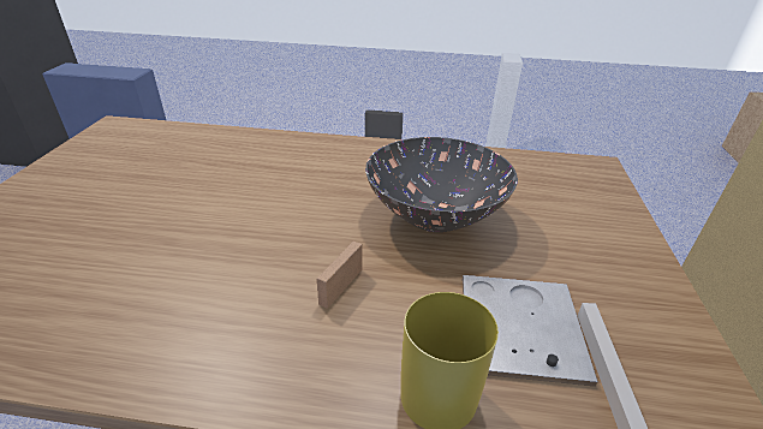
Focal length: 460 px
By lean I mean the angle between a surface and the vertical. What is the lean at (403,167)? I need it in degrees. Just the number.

39

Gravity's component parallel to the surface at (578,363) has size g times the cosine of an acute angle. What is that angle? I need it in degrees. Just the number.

90

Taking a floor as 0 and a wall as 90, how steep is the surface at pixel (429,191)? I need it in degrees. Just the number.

41

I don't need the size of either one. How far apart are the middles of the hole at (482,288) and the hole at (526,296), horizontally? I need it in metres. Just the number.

0.06

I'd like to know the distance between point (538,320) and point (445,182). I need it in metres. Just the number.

0.33

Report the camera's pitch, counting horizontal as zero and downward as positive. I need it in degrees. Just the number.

35

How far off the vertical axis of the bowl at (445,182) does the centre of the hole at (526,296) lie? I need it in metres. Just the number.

0.23

